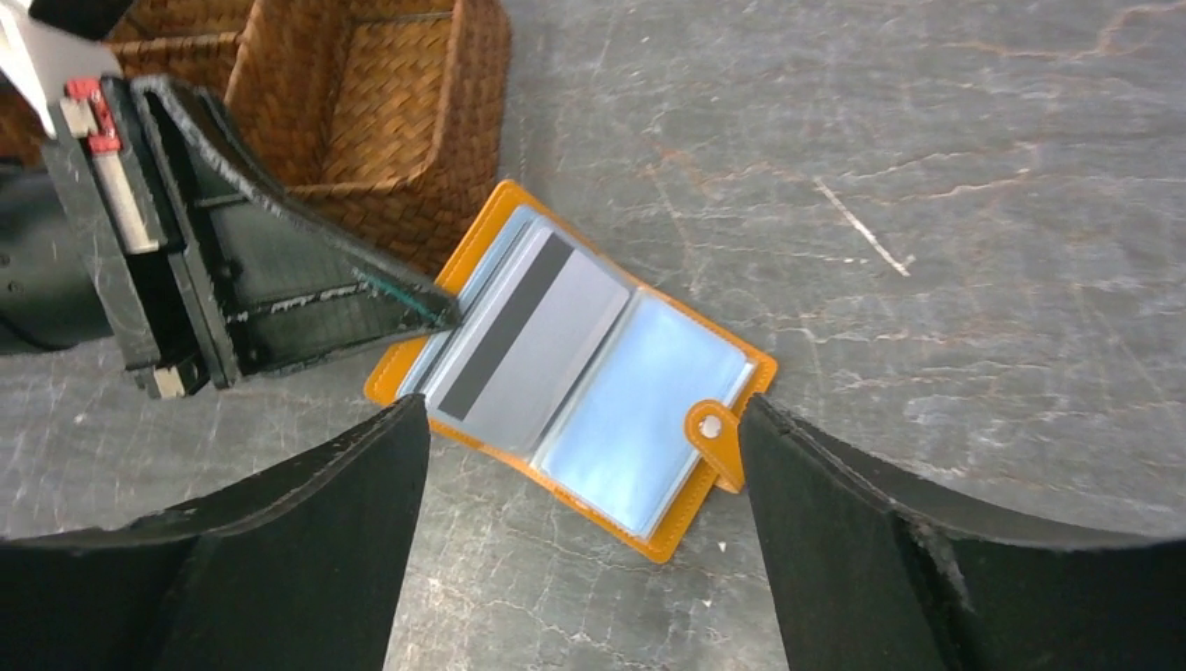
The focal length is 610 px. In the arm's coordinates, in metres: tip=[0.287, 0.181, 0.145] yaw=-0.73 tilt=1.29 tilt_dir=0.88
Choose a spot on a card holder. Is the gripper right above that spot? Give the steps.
Card holder: pixel (586, 380)
Spot straight below the gripper: (618, 482)
Gap right in the image ≈ -0.013 m
Gap up in the image ≈ 0.042 m
Image right, in the arm's axes = (cos(yaw), sin(yaw)) = (cos(-0.73), sin(-0.73)) = (0.745, -0.667)
Image up, in the arm's axes = (-sin(yaw), cos(yaw)) = (0.667, 0.745)
Move = gap right · image right + gap up · image up = -0.013 · (0.745, -0.667) + 0.042 · (0.667, 0.745) = (0.018, 0.040) m
Goal = tip + move = (0.287, 0.181) + (0.018, 0.040) = (0.305, 0.221) m
Length of the move = √(0.018² + 0.040²) = 0.044 m
Lined up (within 0.02 m)? 0.044 ≥ 0.02, so no
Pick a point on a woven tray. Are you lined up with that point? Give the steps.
Woven tray: pixel (368, 80)
Spot straight below the gripper: (618, 482)
Gap right in the image ≈ -0.154 m
Gap up in the image ≈ 0.254 m
Image right, in the arm's axes = (cos(yaw), sin(yaw)) = (cos(-0.73), sin(-0.73)) = (0.745, -0.667)
Image up, in the arm's axes = (-sin(yaw), cos(yaw)) = (0.667, 0.745)
Move = gap right · image right + gap up · image up = -0.154 · (0.745, -0.667) + 0.254 · (0.667, 0.745) = (0.055, 0.292) m
Goal = tip + move = (0.287, 0.181) + (0.055, 0.292) = (0.342, 0.473) m
Length of the move = √(0.055² + 0.292²) = 0.297 m
Lined up (within 0.02 m)? 0.297 ≥ 0.02, so no
